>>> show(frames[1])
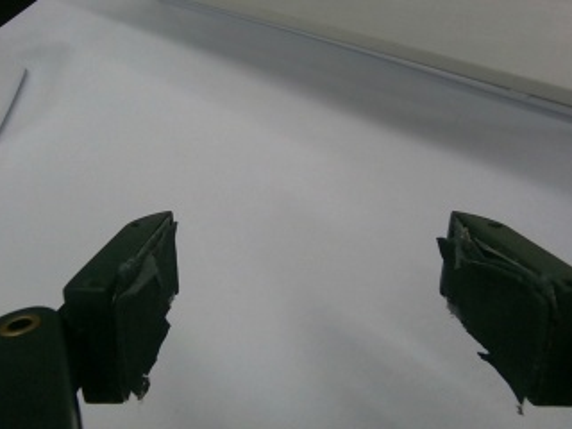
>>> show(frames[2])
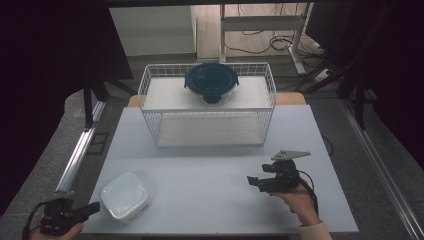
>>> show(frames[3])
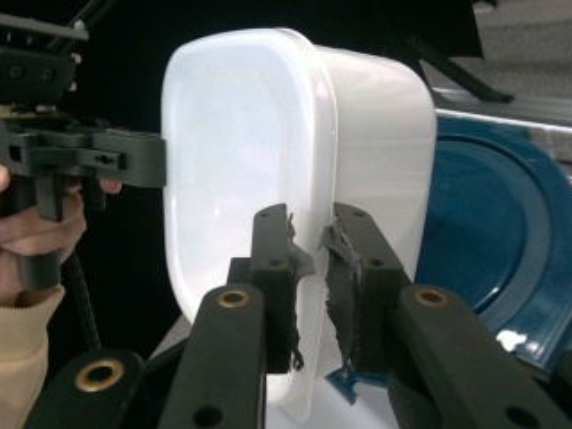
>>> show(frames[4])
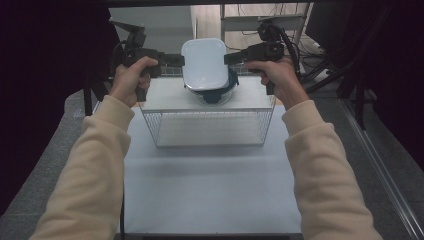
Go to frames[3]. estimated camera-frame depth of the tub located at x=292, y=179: 4 inches.
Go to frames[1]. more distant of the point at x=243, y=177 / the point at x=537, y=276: The point at x=243, y=177.
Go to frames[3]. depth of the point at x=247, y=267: 3 inches.
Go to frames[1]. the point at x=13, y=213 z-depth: 10 inches.
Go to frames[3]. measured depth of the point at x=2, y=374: 11 inches.
